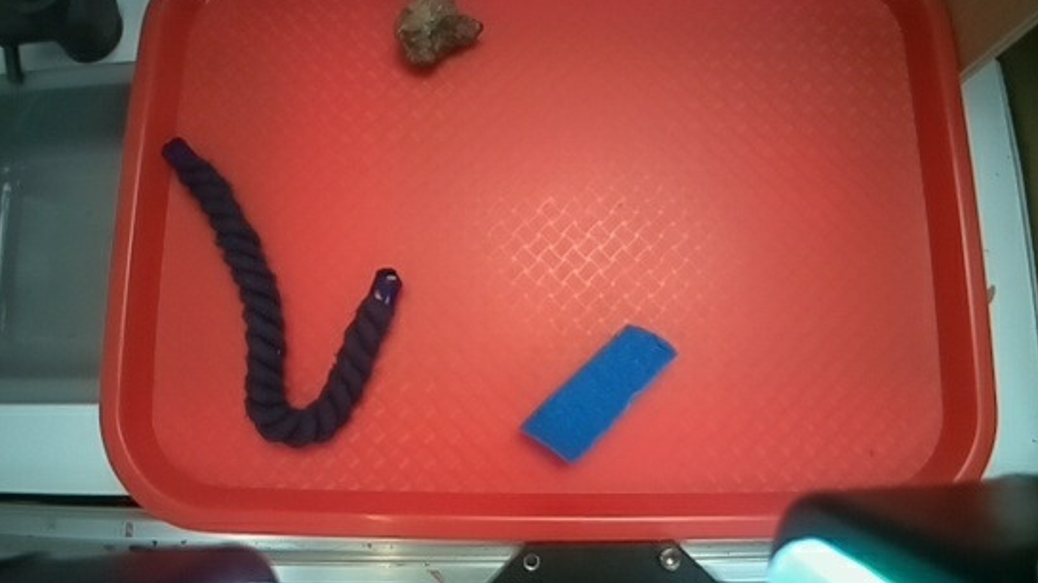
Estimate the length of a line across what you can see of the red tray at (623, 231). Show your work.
Physical span ~ 39.9 cm
Opposite edges: (117, 231), (978, 231)
Span in pixels = 978 - 117 = 861 px
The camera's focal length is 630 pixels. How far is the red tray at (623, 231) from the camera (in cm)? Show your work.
Distance = focal length * physical span / span in pixels = 630 * 39.9 / 861 = 29.2 cm
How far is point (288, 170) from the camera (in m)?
0.299
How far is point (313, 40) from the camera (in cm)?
30.6
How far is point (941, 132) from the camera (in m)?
0.291
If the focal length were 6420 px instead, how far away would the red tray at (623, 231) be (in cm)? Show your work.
Distance = focal length * physical span / span in pixels = 6420 * 39.9 / 861 = 297.5 cm
